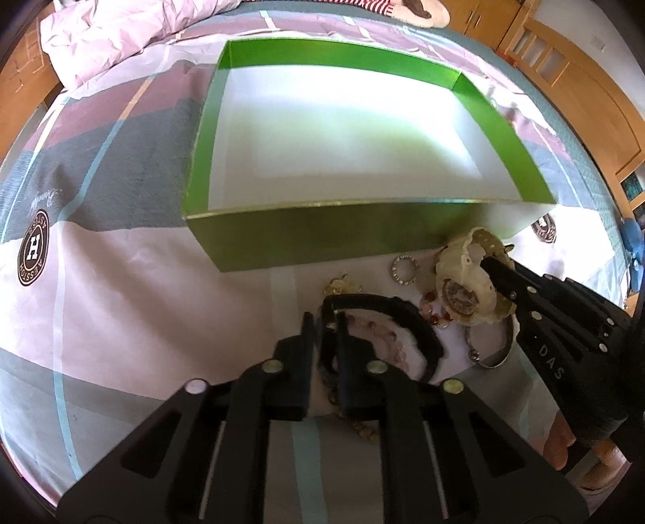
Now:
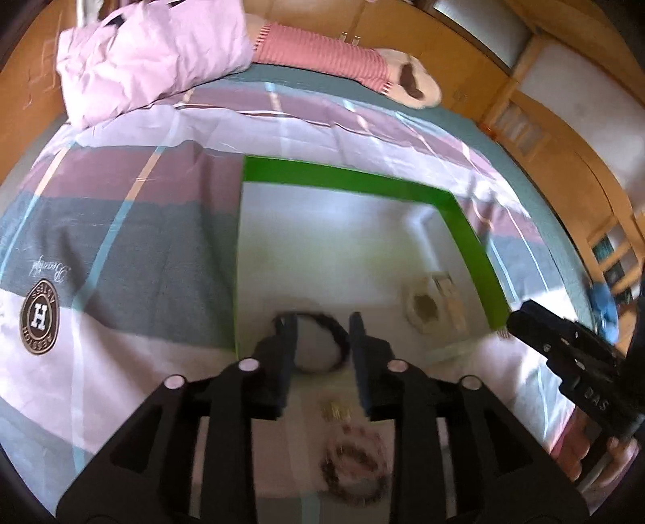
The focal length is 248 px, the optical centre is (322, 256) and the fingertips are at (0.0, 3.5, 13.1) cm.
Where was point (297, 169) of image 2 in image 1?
[287, 48]
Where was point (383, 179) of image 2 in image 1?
[387, 53]
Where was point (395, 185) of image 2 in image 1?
[402, 60]
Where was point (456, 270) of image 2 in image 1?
[481, 153]
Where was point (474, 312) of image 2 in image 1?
[507, 192]
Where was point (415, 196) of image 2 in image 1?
[426, 77]
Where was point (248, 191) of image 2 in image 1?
[236, 78]
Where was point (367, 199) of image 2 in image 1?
[370, 75]
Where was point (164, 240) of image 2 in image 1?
[151, 138]
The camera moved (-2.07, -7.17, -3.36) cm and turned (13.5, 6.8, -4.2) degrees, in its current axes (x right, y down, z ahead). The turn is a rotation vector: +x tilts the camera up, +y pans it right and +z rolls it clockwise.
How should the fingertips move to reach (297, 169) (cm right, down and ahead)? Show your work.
Same point in image 1: (287, 48)
Lens distortion: too large to triangulate
Estimated depth: about 24.7 cm
Right of the camera: about -2.6 cm
Down from the camera: about -9.0 cm
From the fingertips = (right, down, depth) - fingertips = (-2.6, -9.0, 24.7) - (0.0, 3.5, 13.1) = (-2.6, -12.5, 11.6) cm
Between the fingers? no
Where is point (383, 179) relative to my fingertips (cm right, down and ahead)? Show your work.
Same point in image 1: (387, 53)
Lens distortion: too large to triangulate
Estimated depth: about 27.6 cm
Right of the camera: about 7.1 cm
Down from the camera: about -9.0 cm
From the fingertips = (right, down, depth) - fingertips = (7.1, -9.0, 27.6) - (0.0, 3.5, 13.1) = (7.1, -12.5, 14.5) cm
Between the fingers? no
